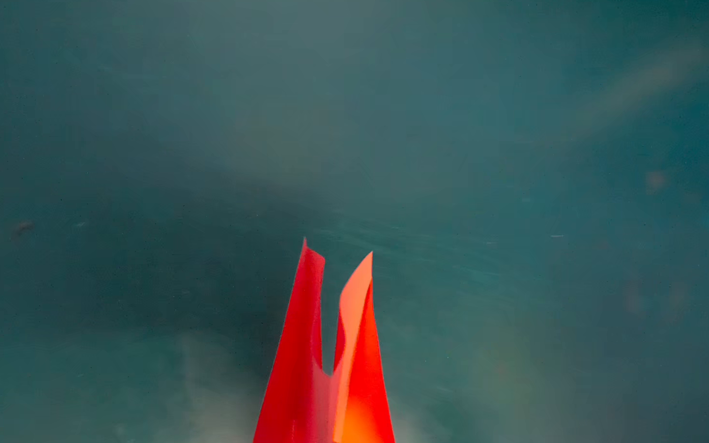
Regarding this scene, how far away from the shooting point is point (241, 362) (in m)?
0.178

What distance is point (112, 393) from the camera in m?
0.156

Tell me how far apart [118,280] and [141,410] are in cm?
6.8

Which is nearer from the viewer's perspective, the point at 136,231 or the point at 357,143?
the point at 136,231

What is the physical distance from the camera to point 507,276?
9.54 inches

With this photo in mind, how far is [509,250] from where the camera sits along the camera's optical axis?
0.809 ft

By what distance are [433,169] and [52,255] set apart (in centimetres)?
23.8

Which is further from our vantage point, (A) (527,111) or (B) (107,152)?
(A) (527,111)

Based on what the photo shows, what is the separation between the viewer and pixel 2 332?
14.7 cm

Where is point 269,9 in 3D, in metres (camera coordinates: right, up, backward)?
(-0.058, 0.131, -0.225)

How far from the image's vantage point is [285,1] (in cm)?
23.0

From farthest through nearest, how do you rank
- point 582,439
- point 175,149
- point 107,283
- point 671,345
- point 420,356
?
point 671,345 → point 582,439 → point 420,356 → point 175,149 → point 107,283

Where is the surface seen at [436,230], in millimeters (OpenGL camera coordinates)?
(56, -7, -232)

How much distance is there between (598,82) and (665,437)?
0.883 feet

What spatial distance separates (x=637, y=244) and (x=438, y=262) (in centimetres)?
18.0

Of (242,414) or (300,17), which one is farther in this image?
(300,17)

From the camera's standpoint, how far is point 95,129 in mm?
179

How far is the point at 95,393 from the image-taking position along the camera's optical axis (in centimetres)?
15.4

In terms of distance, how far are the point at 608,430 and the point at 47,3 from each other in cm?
45.4

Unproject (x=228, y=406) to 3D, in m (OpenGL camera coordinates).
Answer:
(-0.072, -0.099, -0.172)

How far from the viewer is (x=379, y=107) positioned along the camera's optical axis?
23.6 centimetres

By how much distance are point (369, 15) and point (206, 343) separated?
0.235 meters

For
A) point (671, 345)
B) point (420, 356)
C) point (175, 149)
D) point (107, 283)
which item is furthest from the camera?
point (671, 345)
